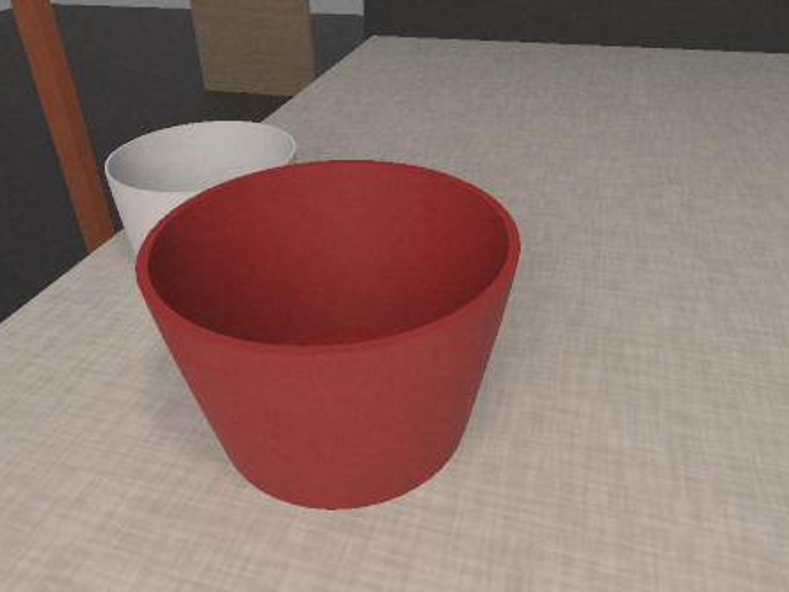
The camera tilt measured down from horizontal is 35 degrees.
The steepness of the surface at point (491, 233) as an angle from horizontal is 82 degrees.
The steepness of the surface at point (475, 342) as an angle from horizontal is 80 degrees.
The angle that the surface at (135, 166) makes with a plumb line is 4 degrees.
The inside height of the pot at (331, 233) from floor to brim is 8.2 cm.
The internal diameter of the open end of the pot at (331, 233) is 13.1 cm.
